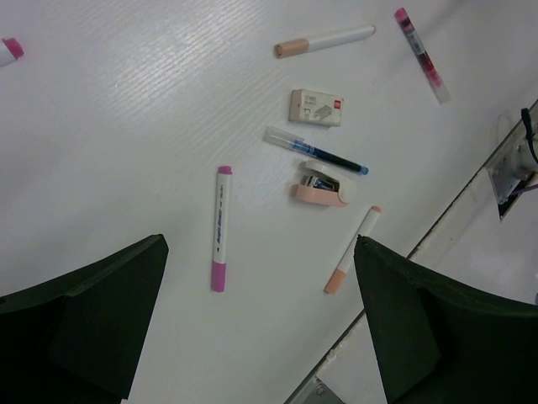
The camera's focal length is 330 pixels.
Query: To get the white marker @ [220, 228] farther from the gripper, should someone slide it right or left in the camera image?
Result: left
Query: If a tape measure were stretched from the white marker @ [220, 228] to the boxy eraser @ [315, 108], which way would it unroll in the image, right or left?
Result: right
